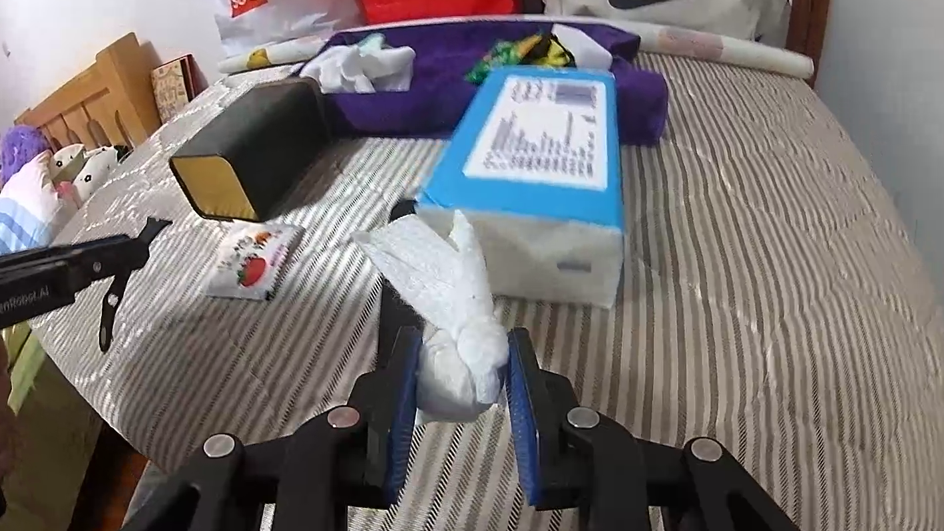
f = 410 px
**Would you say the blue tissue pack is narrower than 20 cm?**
Yes.

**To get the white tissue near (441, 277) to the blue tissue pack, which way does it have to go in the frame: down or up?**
Up.

